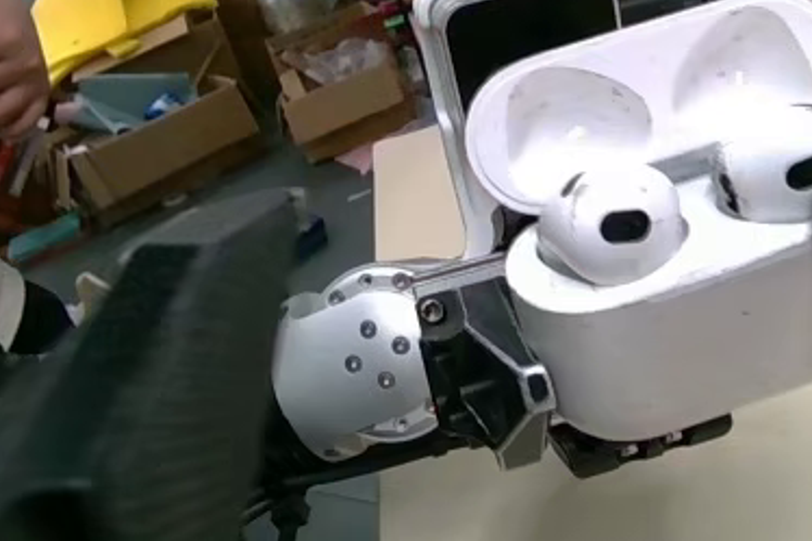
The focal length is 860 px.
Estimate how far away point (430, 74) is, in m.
0.203
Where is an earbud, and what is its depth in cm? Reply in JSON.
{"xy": [611, 229], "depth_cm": 14.6}
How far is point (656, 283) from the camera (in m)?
0.144
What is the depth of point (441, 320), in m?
0.259
